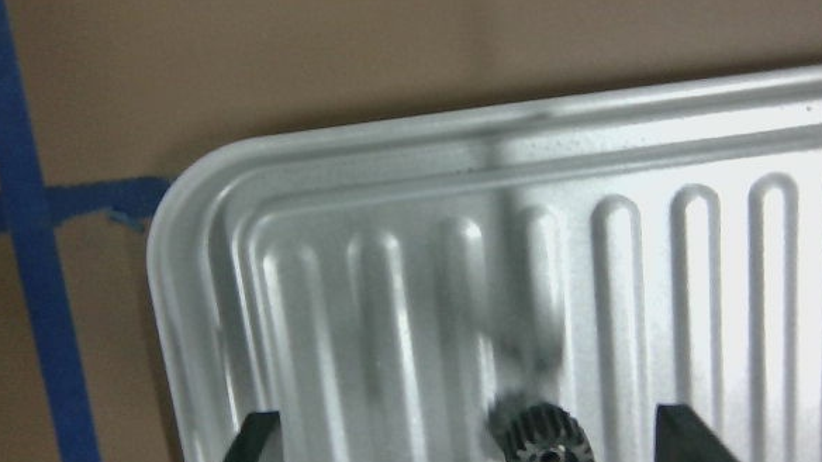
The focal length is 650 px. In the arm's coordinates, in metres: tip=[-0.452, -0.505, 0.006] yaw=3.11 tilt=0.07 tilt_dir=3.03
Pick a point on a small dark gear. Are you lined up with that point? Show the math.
Small dark gear: at (546, 447)
Spot straight below the gripper: (458, 405)
Gap right in the picture ≈ 0.021 m
Gap up in the picture ≈ -0.008 m
Picture right, in the arm's axes = (cos(yaw), sin(yaw)) = (cos(3.11), sin(3.11)) = (-1.000, 0.032)
Picture up, in the arm's axes = (-sin(yaw), cos(yaw)) = (-0.032, -1.000)
Move = gap right × picture right + gap up × picture up = 0.021 × (-1.000, 0.032) + (-0.008) × (-0.032, -1.000) = (-0.021, 0.009) m
Goal = tip + move = (-0.452, -0.505) + (-0.021, 0.009) = (-0.473, -0.496) m
Length of the move = √((-0.021)² + 0.009²) = 0.023 m
Lined up (within 0.02 m)? 0.023 ≥ 0.02, so no
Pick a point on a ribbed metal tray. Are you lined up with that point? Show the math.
Ribbed metal tray: at (612, 254)
Spot straight below the gripper: (458, 405)
Gap right in the picture ≈ 0.040 m
Gap up in the picture ≈ 0.039 m
Picture right, in the arm's axes = (cos(yaw), sin(yaw)) = (cos(3.11), sin(3.11)) = (-1.000, 0.032)
Picture up, in the arm's axes = (-sin(yaw), cos(yaw)) = (-0.032, -1.000)
Move = gap right × picture right + gap up × picture up = 0.040 × (-1.000, 0.032) + 0.039 × (-0.032, -1.000) = (-0.041, -0.038) m
Goal = tip + move = (-0.452, -0.505) + (-0.041, -0.038) = (-0.493, -0.543) m
Length of the move = √((-0.041)² + (-0.038)²) = 0.056 m
Lined up (within 0.02 m)? 0.056 ≥ 0.02, so no
